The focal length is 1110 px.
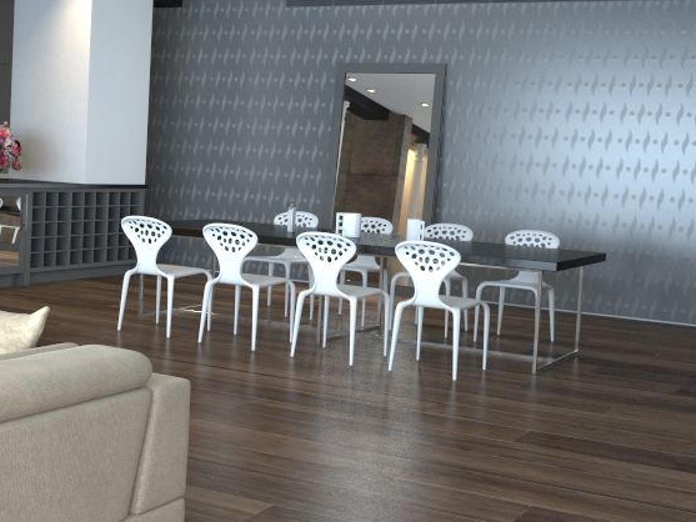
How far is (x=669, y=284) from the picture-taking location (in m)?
9.90

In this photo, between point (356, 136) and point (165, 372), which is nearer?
point (165, 372)

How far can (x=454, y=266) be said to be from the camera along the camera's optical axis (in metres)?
6.68

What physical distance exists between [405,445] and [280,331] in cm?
323

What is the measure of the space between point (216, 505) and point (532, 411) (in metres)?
2.39

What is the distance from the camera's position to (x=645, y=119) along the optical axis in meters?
9.91

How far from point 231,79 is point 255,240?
501 centimetres

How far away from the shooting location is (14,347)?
137 inches

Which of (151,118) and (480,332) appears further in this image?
(151,118)

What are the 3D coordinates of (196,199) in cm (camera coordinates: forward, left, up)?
(1222, 167, 68)

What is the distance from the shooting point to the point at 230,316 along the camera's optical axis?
875 cm

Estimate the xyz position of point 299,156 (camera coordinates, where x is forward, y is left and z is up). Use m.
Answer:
(11.59, 0.51, 1.10)

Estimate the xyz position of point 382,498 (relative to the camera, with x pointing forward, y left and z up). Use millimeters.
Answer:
(4300, -135, -914)

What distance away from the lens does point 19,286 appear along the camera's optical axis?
10.0 metres

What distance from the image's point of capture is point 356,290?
7309 mm

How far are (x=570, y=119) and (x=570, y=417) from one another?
16.1 ft

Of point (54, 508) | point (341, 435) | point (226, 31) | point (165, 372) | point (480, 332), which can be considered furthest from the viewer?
point (226, 31)

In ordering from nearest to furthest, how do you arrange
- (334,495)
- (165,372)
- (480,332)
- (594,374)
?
(334,495) < (165,372) < (594,374) < (480,332)

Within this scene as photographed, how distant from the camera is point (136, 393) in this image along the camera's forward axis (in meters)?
3.24

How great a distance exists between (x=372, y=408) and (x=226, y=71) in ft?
22.6

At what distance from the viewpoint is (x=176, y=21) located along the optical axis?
12211 mm

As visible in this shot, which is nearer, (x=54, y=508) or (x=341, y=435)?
(x=54, y=508)

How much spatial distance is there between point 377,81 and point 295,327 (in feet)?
14.8
